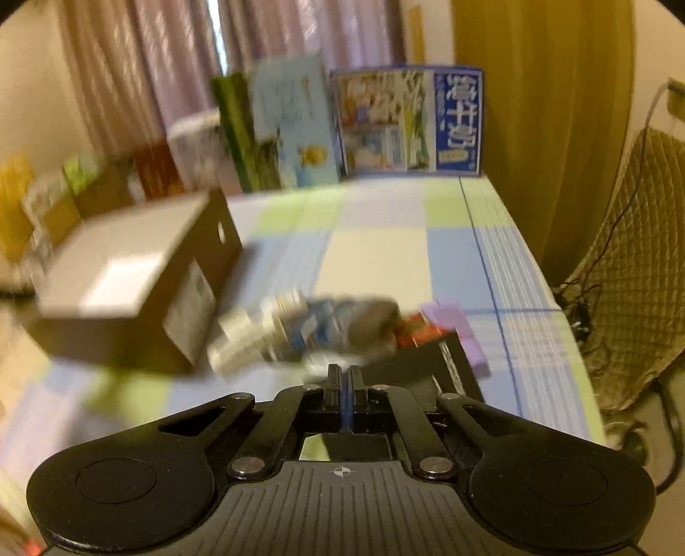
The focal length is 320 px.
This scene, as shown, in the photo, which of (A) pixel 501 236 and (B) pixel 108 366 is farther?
(A) pixel 501 236

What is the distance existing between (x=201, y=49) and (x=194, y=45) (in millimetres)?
44

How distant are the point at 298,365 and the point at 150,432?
26.7 cm

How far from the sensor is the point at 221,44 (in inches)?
40.09

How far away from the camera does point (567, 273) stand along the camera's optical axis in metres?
0.827

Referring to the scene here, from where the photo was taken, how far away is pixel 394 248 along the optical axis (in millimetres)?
439

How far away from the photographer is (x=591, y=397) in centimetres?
23.6

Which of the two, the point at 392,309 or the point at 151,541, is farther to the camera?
the point at 392,309

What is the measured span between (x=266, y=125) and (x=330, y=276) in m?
0.320

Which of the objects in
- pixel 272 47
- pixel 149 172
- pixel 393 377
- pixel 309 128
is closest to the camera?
pixel 393 377

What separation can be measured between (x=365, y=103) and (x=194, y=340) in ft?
1.576

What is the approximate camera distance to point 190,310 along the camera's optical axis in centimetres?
33.5

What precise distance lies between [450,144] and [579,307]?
17.79 inches

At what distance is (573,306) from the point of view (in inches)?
23.89

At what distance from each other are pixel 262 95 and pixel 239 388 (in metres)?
0.471

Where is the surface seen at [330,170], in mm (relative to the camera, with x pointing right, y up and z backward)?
(-22, 237, -574)

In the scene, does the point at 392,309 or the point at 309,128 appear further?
the point at 309,128

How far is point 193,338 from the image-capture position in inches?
13.30

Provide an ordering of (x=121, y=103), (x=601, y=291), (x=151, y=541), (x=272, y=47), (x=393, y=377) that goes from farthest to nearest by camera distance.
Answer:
(x=121, y=103)
(x=272, y=47)
(x=601, y=291)
(x=393, y=377)
(x=151, y=541)

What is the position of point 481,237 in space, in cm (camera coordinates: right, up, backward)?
(20.5, 8.7, -43.4)

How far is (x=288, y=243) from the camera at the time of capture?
0.482 metres

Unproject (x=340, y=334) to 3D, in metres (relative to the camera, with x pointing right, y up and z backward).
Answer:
(-0.002, -0.033, -0.277)

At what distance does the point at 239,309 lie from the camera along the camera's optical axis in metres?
0.396
